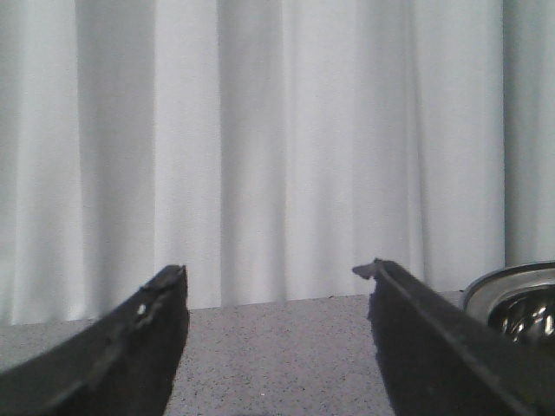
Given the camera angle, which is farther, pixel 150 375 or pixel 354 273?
pixel 354 273

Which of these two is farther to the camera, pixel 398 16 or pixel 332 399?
pixel 398 16

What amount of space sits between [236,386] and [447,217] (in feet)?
1.276

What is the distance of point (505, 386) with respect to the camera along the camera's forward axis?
0.202 ft

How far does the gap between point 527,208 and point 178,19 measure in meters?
0.578

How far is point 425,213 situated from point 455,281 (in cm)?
11.9

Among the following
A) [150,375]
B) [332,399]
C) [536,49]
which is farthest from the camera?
[536,49]

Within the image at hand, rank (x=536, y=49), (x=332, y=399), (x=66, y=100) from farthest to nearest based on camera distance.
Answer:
(x=536, y=49)
(x=66, y=100)
(x=332, y=399)

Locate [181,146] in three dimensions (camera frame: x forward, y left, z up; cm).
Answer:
(58.3, 13.1, 6.1)

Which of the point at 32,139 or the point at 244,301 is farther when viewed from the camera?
the point at 244,301

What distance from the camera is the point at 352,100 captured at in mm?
583

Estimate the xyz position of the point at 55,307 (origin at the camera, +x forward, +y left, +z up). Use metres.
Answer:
(0.613, 0.315, -0.165)

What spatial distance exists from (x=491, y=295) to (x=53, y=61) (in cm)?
55.3

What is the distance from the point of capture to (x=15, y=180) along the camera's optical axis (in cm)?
58.5

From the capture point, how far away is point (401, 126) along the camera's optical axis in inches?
23.64

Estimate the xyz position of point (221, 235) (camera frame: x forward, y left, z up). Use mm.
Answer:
(609, 81, -64)

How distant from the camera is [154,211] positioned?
60.6 centimetres

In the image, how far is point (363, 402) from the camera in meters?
0.408

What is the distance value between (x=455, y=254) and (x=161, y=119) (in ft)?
1.547

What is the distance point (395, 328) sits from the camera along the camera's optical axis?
94 millimetres

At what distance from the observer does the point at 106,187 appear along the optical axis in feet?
1.927

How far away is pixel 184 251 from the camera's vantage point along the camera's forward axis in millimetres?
608

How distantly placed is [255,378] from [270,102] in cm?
35.4
